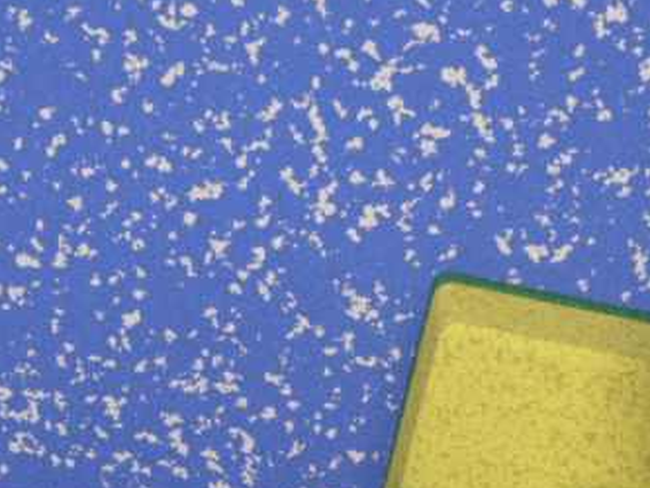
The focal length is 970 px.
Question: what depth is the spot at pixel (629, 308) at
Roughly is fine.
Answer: 19 centimeters

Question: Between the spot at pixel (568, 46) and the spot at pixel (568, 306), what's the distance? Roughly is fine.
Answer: 5 centimeters

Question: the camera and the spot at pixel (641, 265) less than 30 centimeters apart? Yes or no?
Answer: yes

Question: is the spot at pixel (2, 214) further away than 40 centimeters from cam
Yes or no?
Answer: no

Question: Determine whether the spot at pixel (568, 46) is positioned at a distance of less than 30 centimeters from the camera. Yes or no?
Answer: yes

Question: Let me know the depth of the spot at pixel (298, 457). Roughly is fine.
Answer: 21 centimeters

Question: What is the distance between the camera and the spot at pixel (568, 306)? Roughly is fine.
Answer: 19 centimeters

